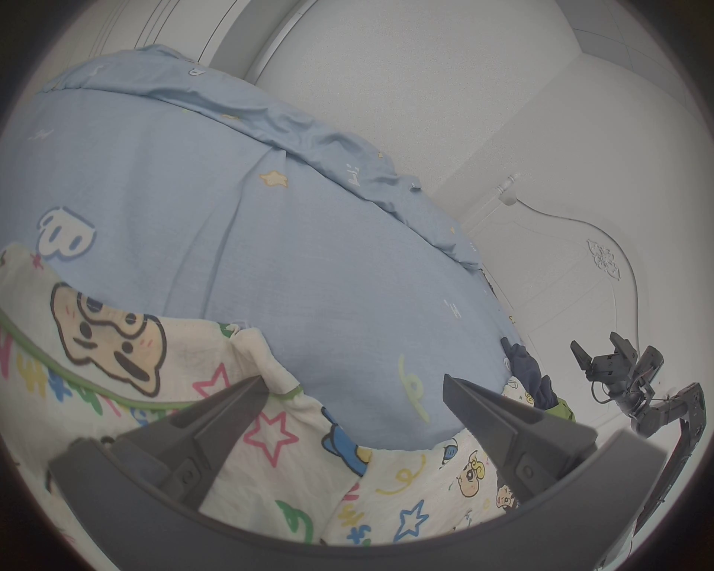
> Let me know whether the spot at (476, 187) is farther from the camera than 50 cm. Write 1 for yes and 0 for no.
1
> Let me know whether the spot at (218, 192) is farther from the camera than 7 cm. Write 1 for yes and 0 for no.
1
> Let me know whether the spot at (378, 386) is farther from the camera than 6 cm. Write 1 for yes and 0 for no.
1
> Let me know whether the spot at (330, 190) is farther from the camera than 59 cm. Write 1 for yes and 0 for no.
0
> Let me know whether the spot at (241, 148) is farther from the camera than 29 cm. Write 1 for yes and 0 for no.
0
